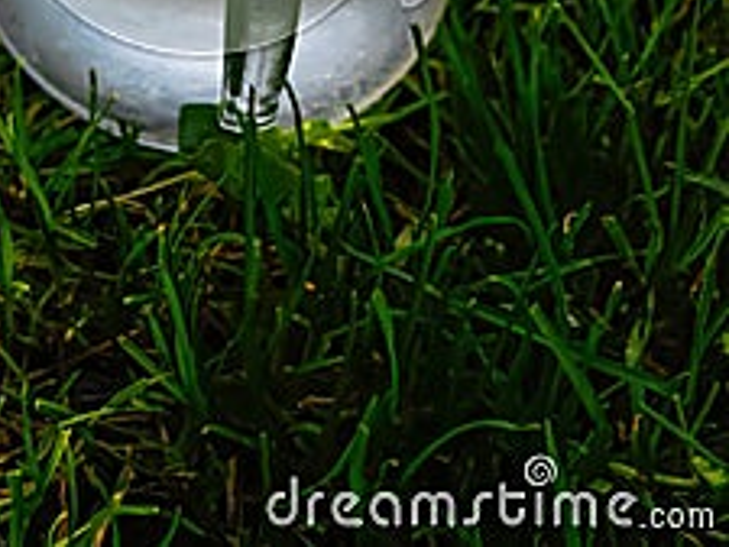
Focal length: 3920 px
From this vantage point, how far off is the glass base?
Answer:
38.5 inches.
